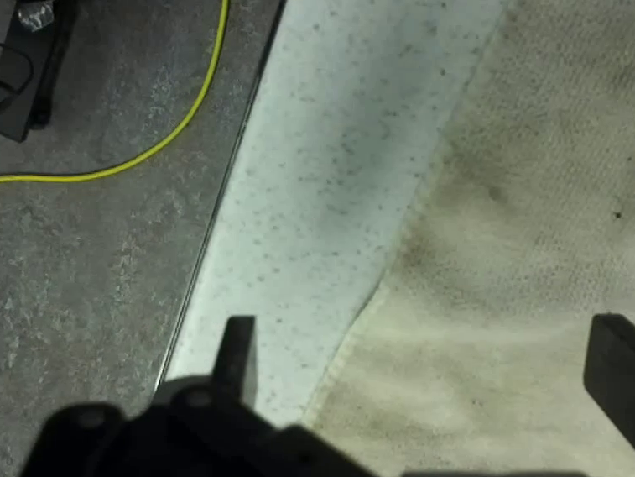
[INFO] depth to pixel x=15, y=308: 41 in.
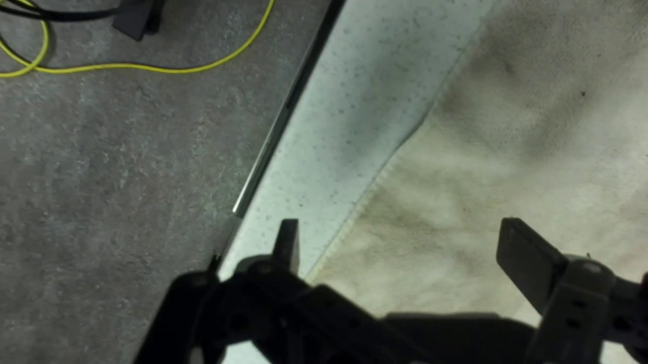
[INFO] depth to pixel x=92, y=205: 41 in.
